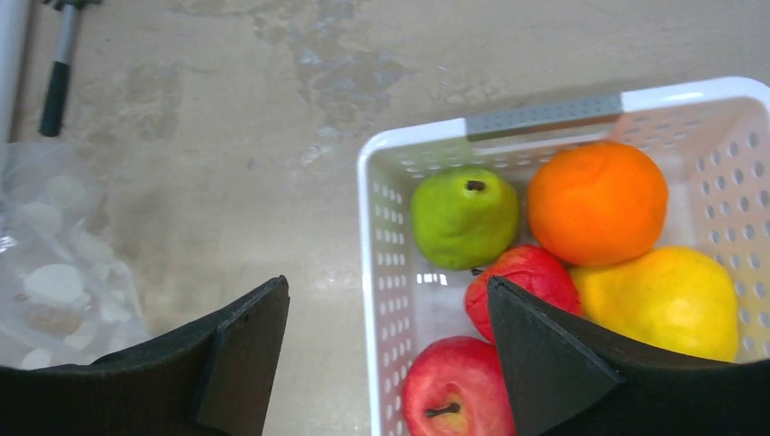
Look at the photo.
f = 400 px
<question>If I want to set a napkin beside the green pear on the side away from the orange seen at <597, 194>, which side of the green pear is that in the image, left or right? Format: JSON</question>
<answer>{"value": "left"}</answer>
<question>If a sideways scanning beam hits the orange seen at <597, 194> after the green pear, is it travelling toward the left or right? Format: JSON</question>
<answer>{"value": "right"}</answer>
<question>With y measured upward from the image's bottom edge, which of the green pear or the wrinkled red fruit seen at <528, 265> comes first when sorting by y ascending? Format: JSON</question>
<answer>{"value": "the wrinkled red fruit"}</answer>
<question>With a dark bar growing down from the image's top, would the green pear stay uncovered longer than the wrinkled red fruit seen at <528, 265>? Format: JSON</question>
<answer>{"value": "no"}</answer>
